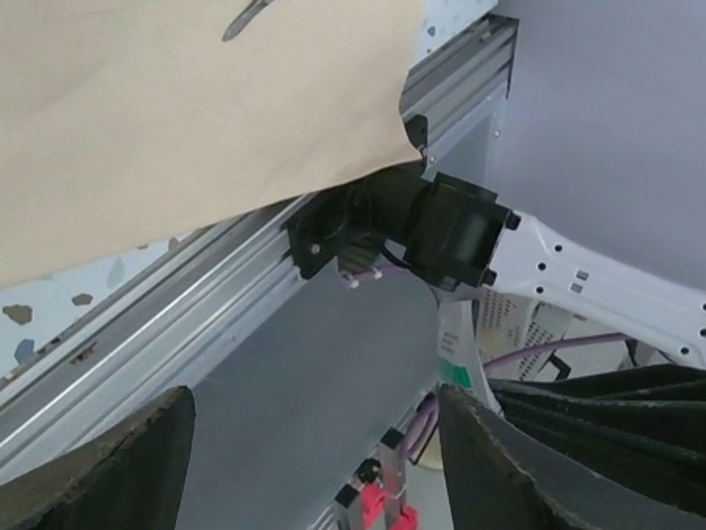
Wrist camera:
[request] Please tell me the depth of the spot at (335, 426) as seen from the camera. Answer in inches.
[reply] I'd estimate 29.3 inches.
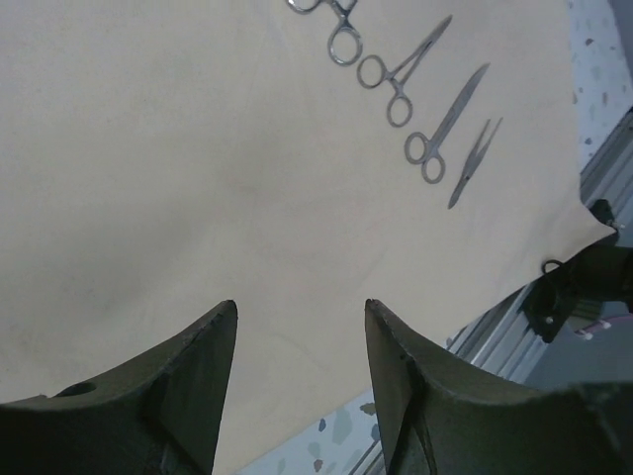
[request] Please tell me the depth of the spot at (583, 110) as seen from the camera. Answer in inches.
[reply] I'd estimate 18.4 inches.
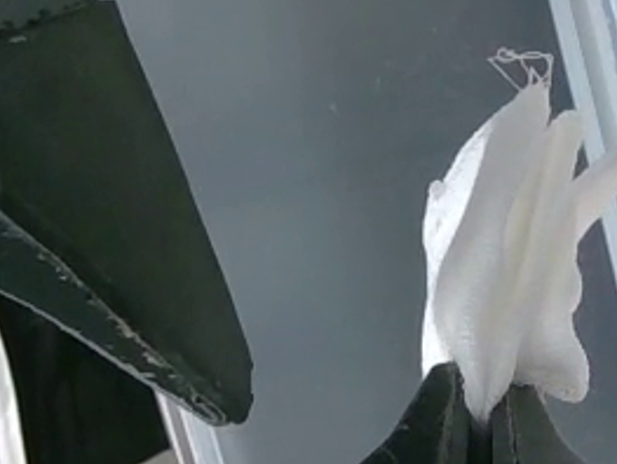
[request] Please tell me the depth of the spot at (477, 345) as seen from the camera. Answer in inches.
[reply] I'd estimate 5.3 inches.
